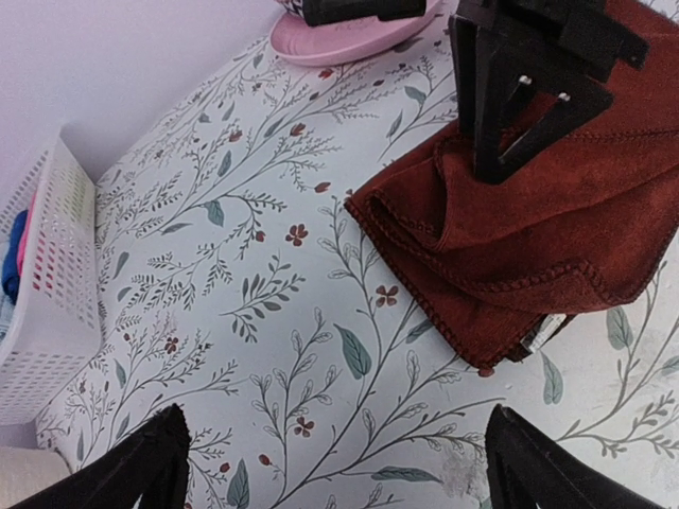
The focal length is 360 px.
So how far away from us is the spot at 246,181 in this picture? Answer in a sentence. Measured from the camera, the spot at 246,181 is 292 millimeters away.
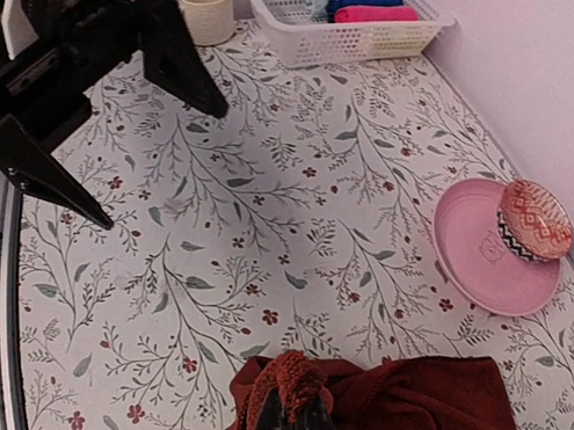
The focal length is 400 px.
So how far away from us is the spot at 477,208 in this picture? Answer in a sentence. Measured from the camera, the spot at 477,208 is 492 millimeters away.
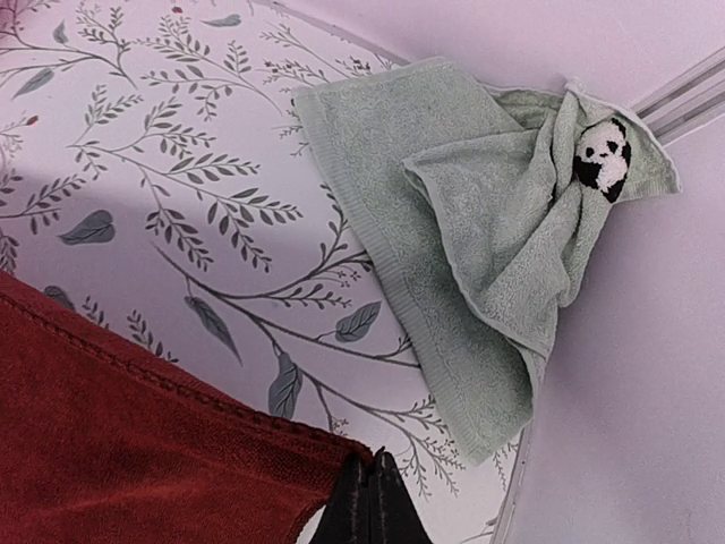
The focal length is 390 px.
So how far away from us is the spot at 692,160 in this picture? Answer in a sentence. Measured from the camera, the spot at 692,160 is 209 millimeters away.
